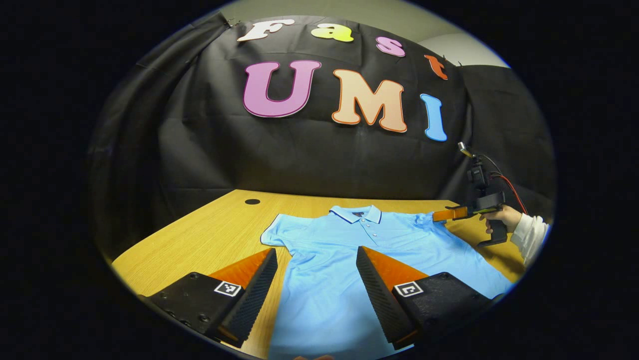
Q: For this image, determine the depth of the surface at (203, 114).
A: I'd say 49.0 centimeters.
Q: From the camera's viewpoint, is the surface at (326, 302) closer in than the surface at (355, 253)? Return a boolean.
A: True
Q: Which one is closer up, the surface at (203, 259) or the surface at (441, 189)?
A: The closer one is the surface at (203, 259).
